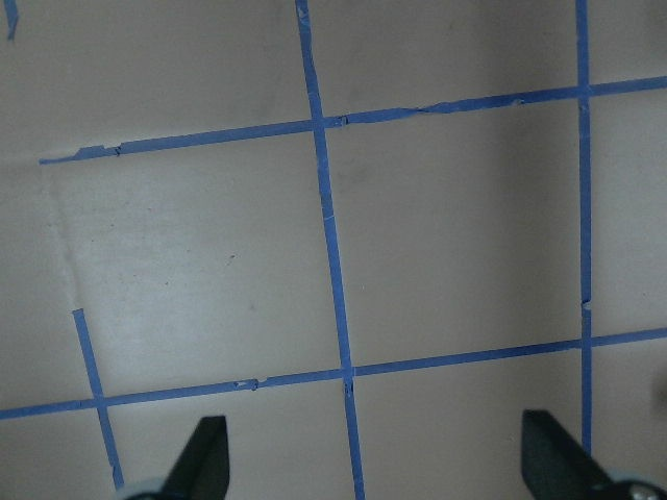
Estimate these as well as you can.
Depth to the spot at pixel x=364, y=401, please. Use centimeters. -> Approximately 48.7 cm.
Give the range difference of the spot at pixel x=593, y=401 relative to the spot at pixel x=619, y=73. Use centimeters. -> The spot at pixel x=593, y=401 sits 6.8 cm further back.
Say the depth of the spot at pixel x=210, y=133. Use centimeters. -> Roughly 42.7 cm from the viewpoint.
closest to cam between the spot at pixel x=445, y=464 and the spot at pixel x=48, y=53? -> The spot at pixel x=48, y=53, by the look of it.
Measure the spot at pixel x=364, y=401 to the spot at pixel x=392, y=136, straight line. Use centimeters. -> That's roughly 26.2 cm.
